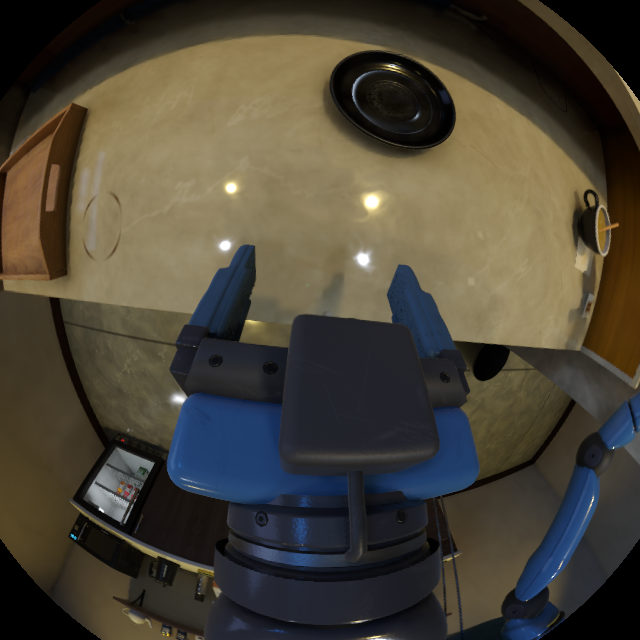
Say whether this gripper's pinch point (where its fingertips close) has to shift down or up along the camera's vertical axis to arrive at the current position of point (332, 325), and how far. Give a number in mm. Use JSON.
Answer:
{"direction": "down", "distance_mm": 35}

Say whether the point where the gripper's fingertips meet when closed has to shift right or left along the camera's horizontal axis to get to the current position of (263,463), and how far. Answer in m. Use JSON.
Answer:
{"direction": "left", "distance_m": 0.018}

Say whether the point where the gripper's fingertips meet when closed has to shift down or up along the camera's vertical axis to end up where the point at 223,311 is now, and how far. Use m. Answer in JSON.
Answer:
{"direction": "down", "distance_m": 0.030}

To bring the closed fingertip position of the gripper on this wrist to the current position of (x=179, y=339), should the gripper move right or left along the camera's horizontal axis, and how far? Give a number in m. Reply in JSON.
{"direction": "left", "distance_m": 0.059}

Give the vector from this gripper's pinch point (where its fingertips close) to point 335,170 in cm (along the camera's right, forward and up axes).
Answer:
(1.3, 6.6, 13.1)

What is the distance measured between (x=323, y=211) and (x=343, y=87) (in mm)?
162

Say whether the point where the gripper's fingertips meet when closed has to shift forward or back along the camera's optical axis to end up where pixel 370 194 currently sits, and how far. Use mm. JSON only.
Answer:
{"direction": "forward", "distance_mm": 76}

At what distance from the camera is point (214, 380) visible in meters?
0.063

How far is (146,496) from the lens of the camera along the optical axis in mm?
1019

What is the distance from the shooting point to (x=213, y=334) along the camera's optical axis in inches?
3.49

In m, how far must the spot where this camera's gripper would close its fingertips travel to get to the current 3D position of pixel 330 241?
0.108

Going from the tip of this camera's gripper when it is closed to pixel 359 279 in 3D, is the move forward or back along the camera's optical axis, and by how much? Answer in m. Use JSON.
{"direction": "forward", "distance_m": 0.110}

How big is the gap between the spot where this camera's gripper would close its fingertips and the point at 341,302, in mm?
121

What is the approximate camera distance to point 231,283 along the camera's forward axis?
0.362 ft

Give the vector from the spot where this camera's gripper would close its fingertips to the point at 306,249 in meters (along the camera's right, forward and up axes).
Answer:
(-0.019, 0.096, 0.044)

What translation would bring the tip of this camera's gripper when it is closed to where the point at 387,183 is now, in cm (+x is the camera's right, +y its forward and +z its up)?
(7.3, 7.2, 12.1)

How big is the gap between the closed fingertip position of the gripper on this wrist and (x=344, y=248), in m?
0.110

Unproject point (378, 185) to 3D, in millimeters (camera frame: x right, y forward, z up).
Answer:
(66, 227, 151)

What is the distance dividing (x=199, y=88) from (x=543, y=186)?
1.769ft

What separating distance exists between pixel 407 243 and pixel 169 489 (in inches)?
80.89
